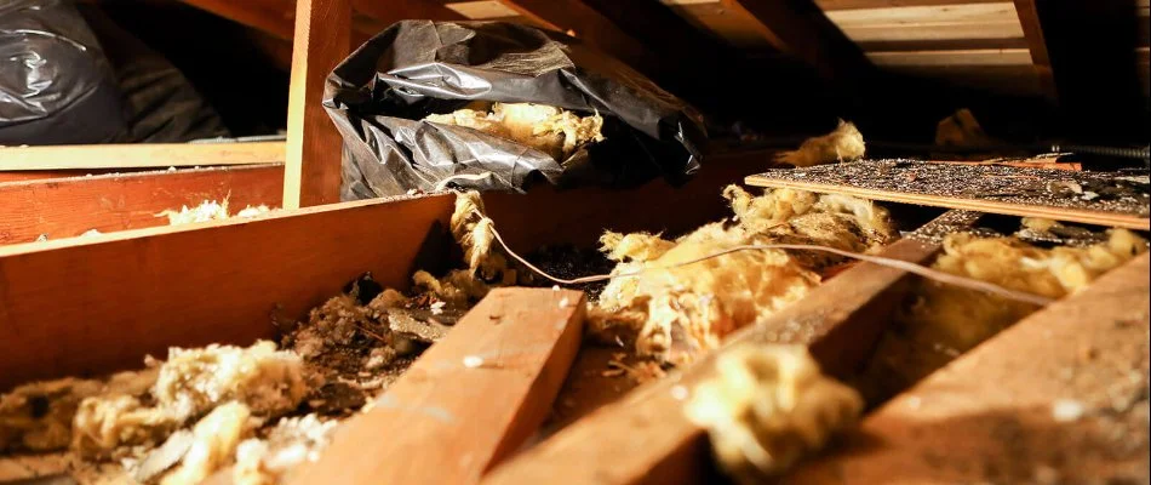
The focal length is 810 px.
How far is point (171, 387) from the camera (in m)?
0.946
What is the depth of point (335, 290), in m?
1.296
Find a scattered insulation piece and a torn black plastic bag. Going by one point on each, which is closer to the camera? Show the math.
Scattered insulation piece: at (731, 278), depth ~ 112.9 cm
Torn black plastic bag: at (498, 75), depth ~ 153.3 cm
Compare the depths: 112.9 < 153.3
Closer: scattered insulation piece
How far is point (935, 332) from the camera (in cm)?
100.4
